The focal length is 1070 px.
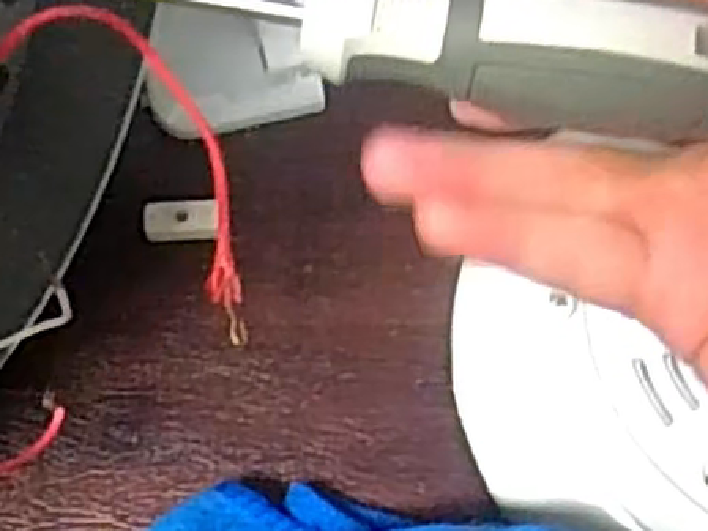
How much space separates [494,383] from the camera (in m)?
0.33

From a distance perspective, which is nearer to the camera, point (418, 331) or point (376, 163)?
point (376, 163)

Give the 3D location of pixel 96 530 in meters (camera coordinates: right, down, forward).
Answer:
(-0.075, 0.077, 0.309)

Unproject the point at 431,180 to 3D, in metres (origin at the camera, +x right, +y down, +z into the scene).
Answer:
(0.015, -0.016, 0.206)

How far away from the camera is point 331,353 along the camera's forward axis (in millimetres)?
339

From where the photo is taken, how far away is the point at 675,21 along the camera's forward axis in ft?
0.64

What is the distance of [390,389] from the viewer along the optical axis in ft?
1.09

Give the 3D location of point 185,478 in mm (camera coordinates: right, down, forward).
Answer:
(-50, 64, 318)

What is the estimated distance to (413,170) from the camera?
0.675 ft

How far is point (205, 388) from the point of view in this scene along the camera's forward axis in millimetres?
331

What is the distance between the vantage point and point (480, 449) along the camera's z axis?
319mm

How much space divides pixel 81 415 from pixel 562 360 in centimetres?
14.6

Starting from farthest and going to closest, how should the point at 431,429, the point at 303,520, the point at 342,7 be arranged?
the point at 431,429 → the point at 303,520 → the point at 342,7

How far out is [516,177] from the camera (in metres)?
0.21

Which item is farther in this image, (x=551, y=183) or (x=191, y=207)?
(x=191, y=207)

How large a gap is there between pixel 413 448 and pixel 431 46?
159 millimetres

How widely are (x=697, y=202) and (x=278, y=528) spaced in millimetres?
146

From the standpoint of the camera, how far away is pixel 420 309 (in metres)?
0.34

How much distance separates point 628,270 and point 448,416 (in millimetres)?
127

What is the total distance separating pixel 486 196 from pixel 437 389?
0.439 ft

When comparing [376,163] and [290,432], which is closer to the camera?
[376,163]

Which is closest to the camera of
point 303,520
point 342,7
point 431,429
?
point 342,7

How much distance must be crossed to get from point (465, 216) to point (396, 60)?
0.03m
